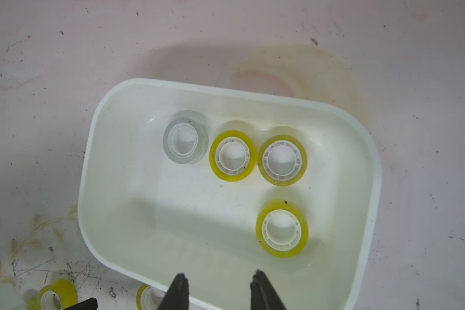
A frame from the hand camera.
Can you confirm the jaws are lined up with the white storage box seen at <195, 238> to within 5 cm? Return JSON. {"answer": false}
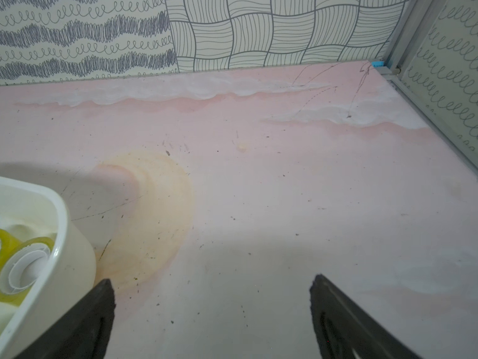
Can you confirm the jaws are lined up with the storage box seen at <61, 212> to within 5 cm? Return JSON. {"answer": false}
